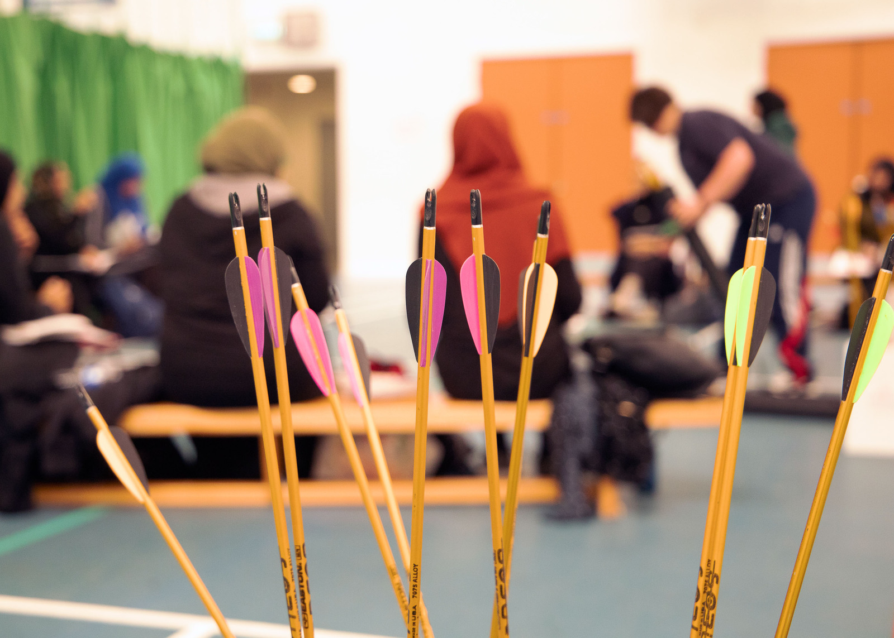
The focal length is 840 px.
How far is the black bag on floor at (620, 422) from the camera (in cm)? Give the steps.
Edges: (619, 377), (623, 480)
Actual span ≈ 26.0 cm
Span in pixels = √((623 − 619)² + (480 − 377)²) = 103 px
Depth = focal length × actual span / span in pixels = 840 × 26.0 / 103 = 212.0 cm
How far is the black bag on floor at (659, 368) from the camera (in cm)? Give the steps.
Edges: (593, 337), (706, 387)
Actual span ≈ 32.6 cm
Span in pixels = √((706 − 593)² + (387 − 337)²) = 124 px
Depth = focal length × actual span / span in pixels = 840 × 32.6 / 124 = 220.8 cm
